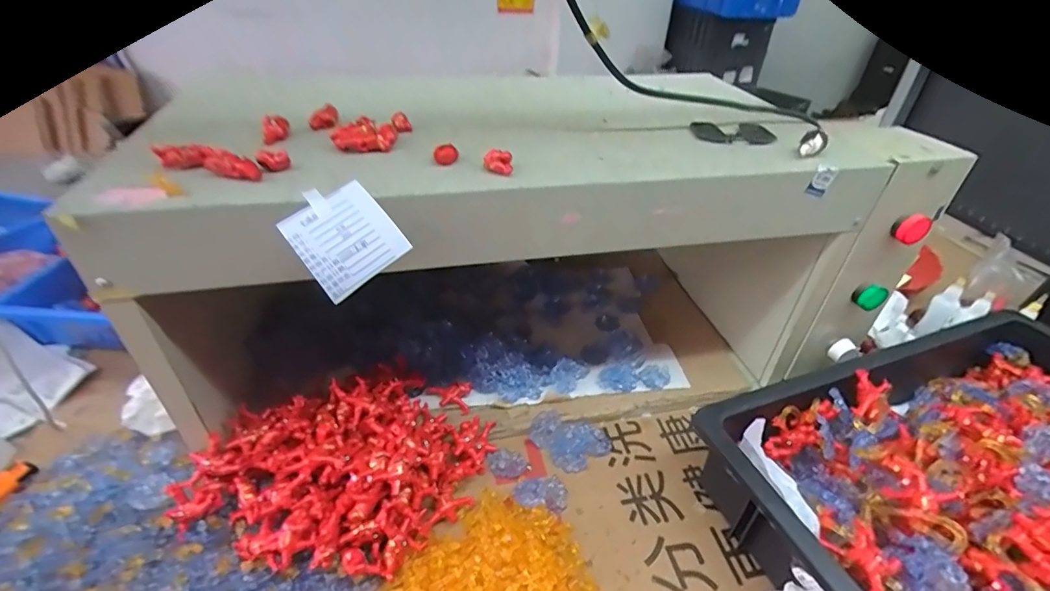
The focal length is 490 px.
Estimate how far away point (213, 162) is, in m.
0.319
